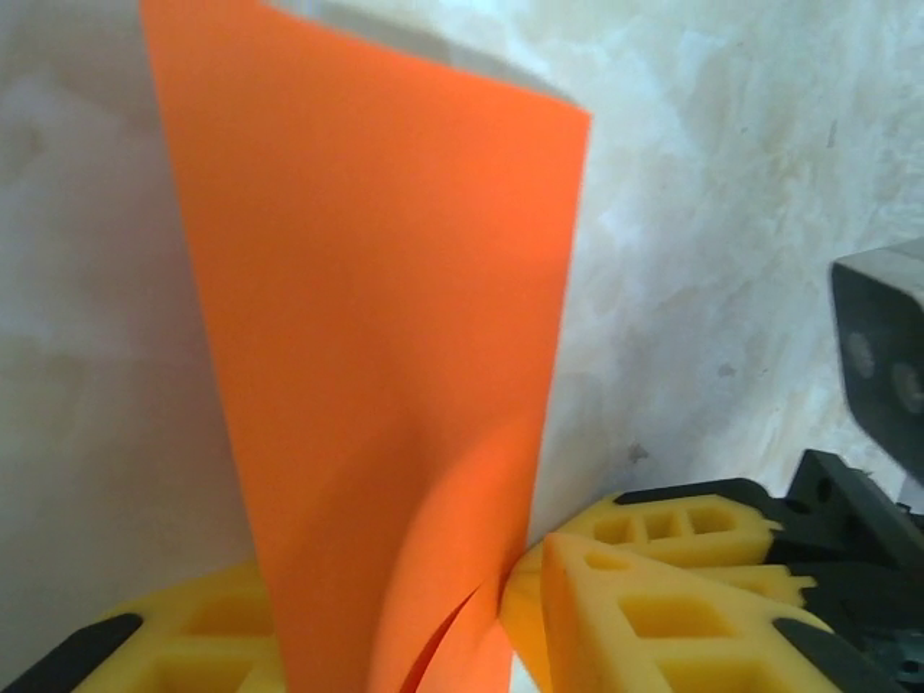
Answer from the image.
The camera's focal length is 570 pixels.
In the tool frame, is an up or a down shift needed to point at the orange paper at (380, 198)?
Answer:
Up.
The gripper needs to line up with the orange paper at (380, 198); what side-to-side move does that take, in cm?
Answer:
Left by 1.2 centimetres.
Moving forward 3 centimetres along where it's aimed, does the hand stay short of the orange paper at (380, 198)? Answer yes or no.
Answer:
No.
